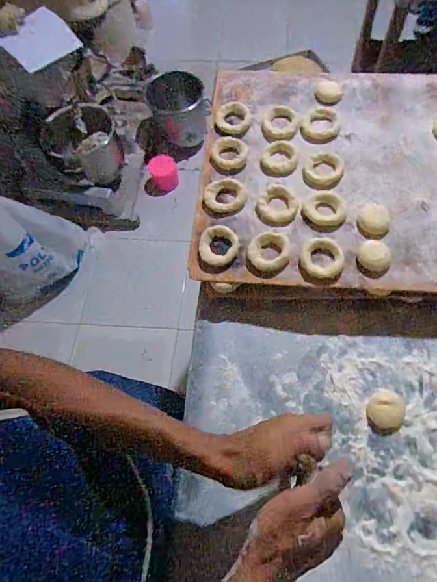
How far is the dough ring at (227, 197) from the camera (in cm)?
56.1
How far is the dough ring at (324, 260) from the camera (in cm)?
52.1
